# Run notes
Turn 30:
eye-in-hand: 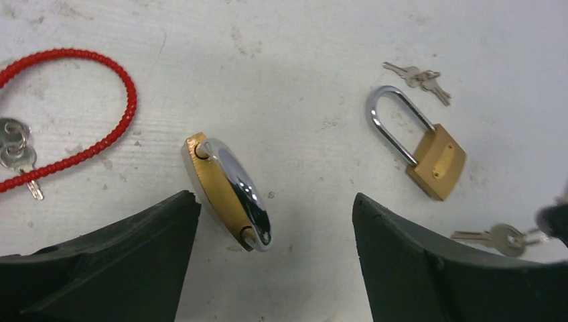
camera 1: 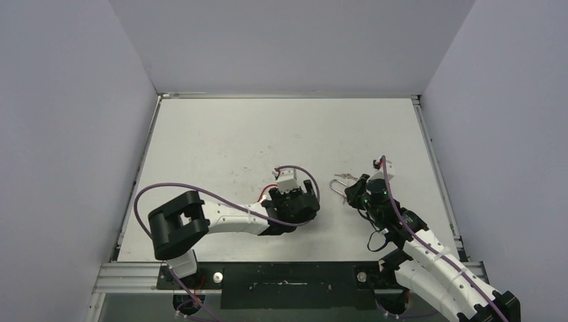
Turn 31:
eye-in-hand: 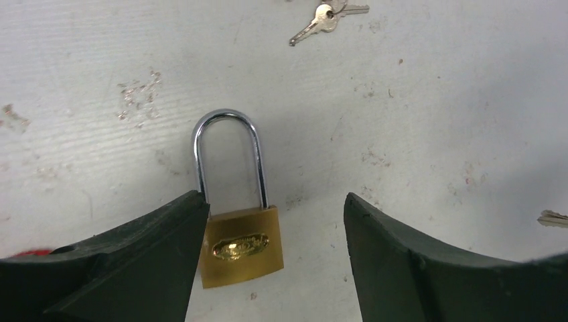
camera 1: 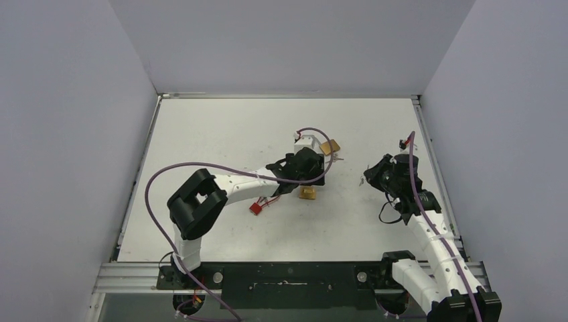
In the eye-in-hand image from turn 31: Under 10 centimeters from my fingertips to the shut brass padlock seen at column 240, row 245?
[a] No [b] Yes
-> [b] Yes
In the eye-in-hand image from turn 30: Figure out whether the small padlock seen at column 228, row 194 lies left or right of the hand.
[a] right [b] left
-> [b] left
